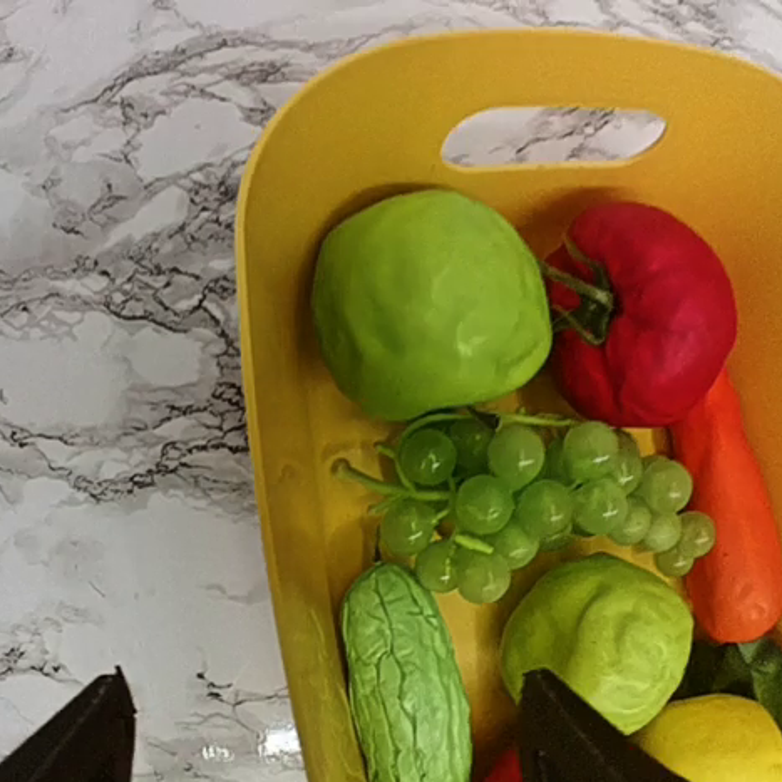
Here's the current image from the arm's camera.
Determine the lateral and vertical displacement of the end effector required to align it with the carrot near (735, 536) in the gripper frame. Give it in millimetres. 165 mm to the right, 32 mm down
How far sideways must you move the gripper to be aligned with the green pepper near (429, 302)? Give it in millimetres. 28 mm to the right
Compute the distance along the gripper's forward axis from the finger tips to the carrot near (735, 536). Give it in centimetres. around 8.1 cm
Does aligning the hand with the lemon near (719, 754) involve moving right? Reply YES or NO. YES
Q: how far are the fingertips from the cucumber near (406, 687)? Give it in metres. around 0.091 m
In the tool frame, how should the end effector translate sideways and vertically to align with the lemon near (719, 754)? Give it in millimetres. 147 mm to the right, 89 mm down
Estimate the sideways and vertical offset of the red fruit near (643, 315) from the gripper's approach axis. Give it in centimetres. 10.1 cm to the right, 5.0 cm up
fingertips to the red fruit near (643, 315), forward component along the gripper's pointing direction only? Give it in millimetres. around 93 mm
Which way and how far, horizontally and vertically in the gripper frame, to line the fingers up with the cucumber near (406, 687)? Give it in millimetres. 28 mm to the right, 67 mm down
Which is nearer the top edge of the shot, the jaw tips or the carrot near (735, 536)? the carrot near (735, 536)
